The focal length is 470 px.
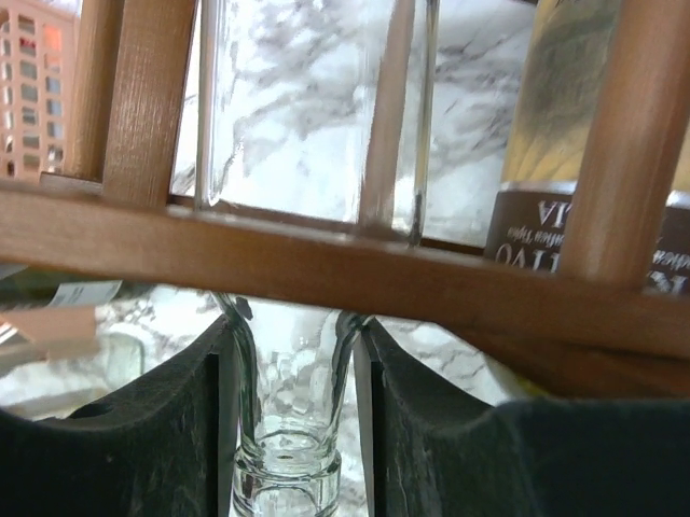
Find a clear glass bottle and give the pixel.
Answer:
(307, 108)

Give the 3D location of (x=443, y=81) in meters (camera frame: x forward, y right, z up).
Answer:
(0.249, 0.051, 0.093)

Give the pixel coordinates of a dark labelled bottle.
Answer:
(552, 145)

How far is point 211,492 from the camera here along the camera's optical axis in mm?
89

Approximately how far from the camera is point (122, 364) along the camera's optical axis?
391 millimetres

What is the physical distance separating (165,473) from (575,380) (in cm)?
7.1

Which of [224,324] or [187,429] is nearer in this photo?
[187,429]

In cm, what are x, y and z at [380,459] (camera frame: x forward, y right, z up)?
(8.8, 0.6, -3.8)

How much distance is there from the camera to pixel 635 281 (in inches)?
3.66

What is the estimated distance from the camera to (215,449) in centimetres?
9.3

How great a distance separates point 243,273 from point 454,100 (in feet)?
0.67

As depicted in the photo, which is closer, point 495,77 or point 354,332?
point 354,332

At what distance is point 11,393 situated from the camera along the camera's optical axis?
1.329 ft

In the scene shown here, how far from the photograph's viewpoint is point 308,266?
7.9 centimetres

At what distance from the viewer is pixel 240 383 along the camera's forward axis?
0.397 feet

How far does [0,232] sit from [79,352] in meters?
0.39

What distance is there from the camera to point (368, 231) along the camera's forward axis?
12.4 cm

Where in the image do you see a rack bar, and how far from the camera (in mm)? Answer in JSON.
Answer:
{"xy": [291, 260], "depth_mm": 79}

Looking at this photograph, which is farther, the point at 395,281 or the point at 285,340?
the point at 285,340
